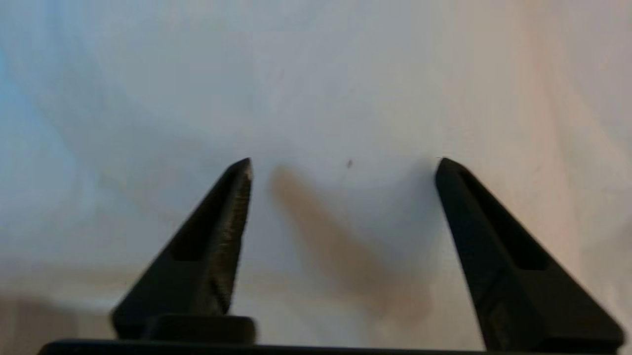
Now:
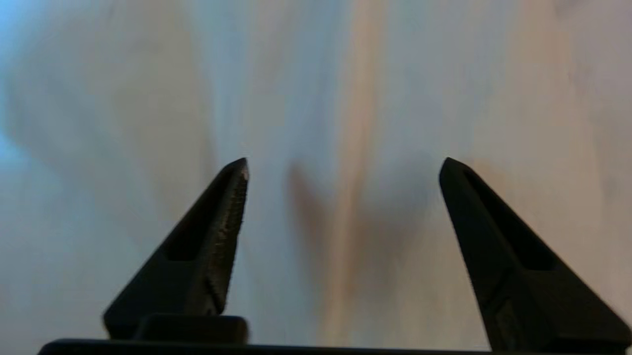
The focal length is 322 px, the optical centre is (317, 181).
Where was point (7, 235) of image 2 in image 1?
out of view
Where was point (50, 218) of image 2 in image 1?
out of view
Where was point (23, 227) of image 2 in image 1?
out of view
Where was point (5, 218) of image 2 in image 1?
out of view
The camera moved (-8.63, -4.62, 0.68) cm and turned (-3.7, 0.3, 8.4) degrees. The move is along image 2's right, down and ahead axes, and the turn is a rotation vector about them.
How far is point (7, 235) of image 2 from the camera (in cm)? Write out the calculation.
Match in image 1: out of view, so can't triangulate
Depth by eye: about 21.1 cm
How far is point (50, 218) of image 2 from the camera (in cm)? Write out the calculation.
Match in image 1: out of view, so can't triangulate
Depth by eye: about 21.4 cm
